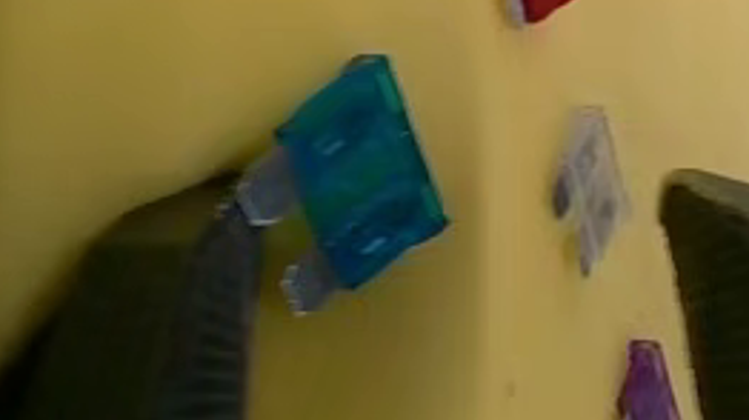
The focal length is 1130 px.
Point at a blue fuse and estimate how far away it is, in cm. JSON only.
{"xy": [358, 175], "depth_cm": 9.9}
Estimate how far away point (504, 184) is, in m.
0.139
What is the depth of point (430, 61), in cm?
12.5
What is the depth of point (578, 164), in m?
0.155
